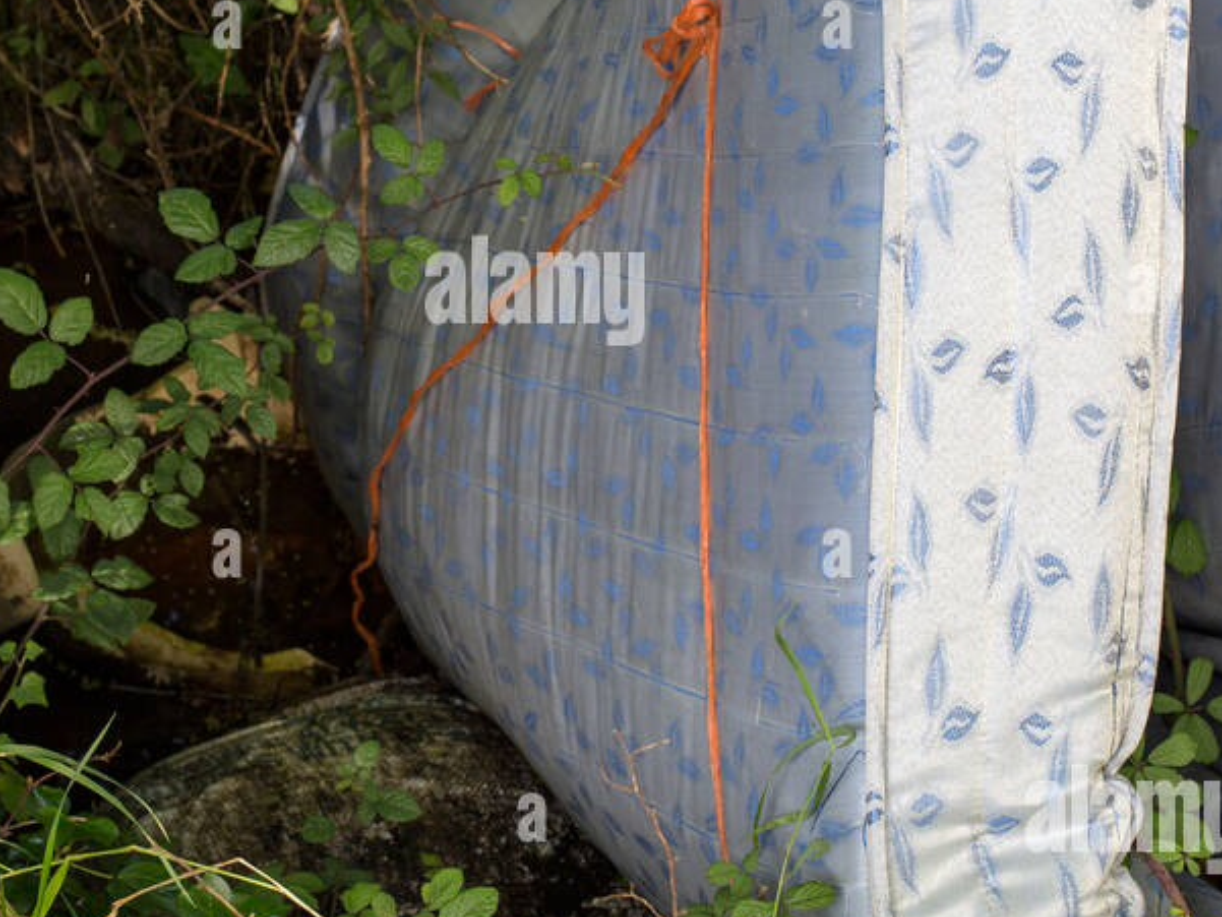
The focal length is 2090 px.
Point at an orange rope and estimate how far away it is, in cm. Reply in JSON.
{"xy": [678, 66], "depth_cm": 146.0}
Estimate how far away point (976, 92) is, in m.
1.28
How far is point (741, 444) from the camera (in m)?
1.37
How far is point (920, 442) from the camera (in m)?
1.28
